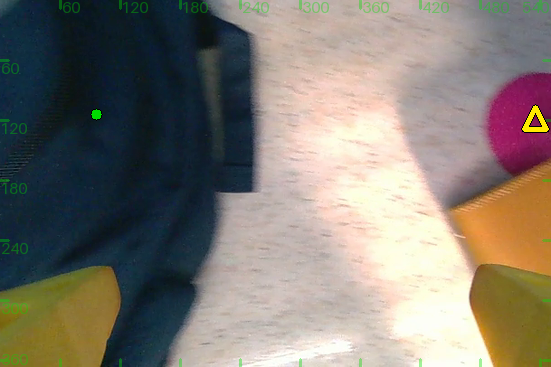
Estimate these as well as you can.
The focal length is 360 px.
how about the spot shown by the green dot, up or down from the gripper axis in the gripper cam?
Up
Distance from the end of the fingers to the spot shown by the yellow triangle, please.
21.8 centimetres
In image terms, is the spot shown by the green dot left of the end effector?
Yes
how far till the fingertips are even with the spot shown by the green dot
7.6 centimetres
